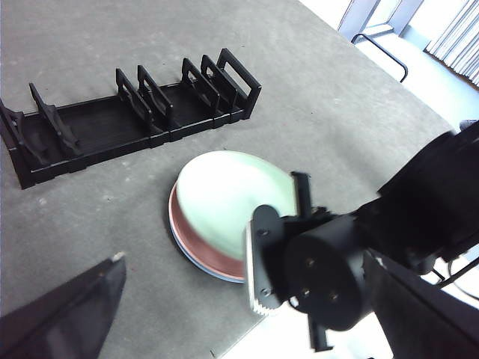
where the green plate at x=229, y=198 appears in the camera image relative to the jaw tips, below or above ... Above.
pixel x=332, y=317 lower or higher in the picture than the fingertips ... Lower.
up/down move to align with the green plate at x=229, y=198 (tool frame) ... 0.129 metres down.
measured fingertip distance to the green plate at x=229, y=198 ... 0.375 metres.
